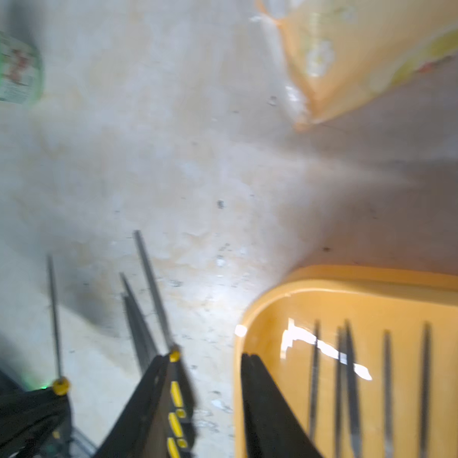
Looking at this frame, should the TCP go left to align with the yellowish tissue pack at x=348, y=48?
no

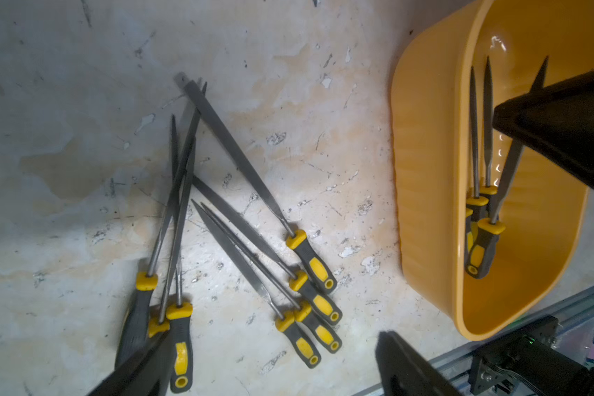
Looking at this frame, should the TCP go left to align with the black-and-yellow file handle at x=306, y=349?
no

